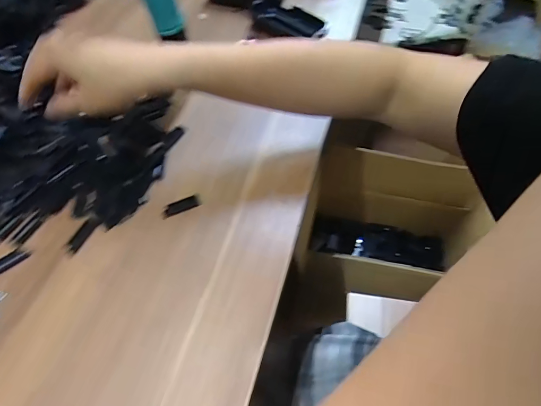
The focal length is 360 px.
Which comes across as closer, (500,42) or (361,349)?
(361,349)

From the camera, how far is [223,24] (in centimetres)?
52.1

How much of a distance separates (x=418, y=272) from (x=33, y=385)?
0.55 meters

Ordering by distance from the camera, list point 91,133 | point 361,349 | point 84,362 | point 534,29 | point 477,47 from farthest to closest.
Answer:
point 534,29, point 477,47, point 361,349, point 91,133, point 84,362

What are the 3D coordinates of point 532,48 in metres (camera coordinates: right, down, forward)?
(0.955, -0.564, 1.310)

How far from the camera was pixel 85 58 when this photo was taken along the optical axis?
260 millimetres

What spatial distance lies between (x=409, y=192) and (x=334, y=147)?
214mm

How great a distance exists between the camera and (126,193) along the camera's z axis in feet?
1.13

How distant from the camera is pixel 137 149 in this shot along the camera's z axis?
0.38 m

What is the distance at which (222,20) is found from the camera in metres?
0.52

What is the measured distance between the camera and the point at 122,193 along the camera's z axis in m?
0.35

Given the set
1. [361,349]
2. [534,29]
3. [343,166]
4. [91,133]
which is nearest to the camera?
[91,133]

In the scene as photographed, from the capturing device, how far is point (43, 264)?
309mm

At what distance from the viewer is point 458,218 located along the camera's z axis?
0.84 meters

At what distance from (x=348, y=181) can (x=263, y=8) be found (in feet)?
1.54

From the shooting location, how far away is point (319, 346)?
478 mm

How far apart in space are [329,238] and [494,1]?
0.90 meters

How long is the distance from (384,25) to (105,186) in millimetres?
1022

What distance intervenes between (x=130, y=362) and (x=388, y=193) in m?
0.70

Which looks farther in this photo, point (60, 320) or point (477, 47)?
point (477, 47)

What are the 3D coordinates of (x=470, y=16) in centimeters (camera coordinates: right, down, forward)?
(56.6, -52.8, 101.6)

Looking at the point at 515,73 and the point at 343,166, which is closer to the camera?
the point at 515,73

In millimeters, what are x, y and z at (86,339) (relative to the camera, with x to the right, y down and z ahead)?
(-150, 111, 289)
